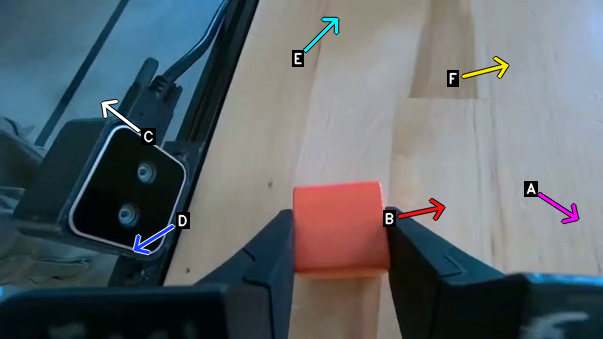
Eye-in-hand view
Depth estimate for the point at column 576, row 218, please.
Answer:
It's about 11.2 cm away.
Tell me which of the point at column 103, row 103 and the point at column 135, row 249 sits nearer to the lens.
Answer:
I'd say the point at column 135, row 249.
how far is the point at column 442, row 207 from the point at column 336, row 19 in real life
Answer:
That's roughly 12.8 cm.
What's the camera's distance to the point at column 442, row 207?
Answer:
Depth: 12.4 cm.
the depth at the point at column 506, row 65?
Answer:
The point at column 506, row 65 sits about 14.6 cm away.
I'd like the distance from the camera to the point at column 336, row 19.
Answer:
Looks like 18.4 cm.
